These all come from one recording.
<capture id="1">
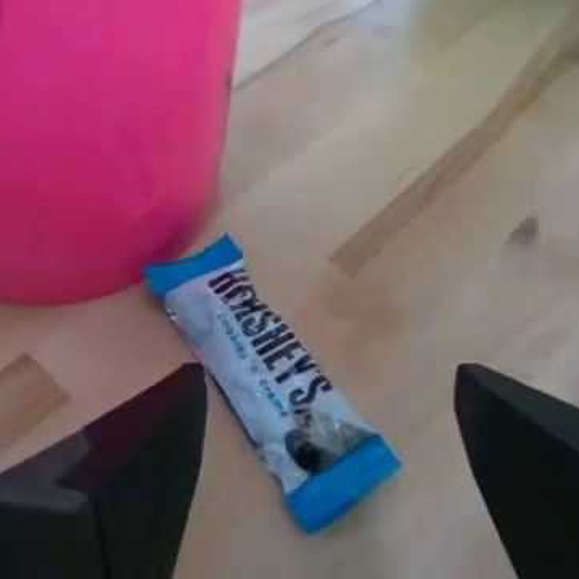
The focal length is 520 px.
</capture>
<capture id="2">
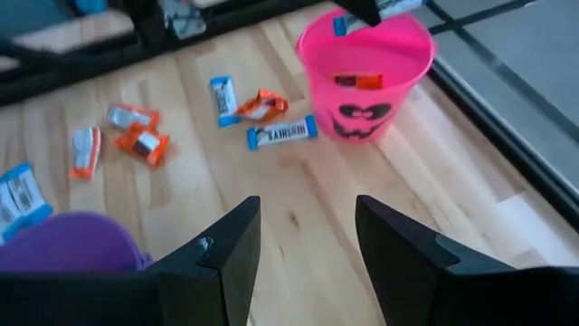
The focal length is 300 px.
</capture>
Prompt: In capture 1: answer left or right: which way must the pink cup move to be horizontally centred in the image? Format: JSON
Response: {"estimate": "right"}

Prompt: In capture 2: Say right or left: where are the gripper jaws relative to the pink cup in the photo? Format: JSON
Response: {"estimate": "left"}

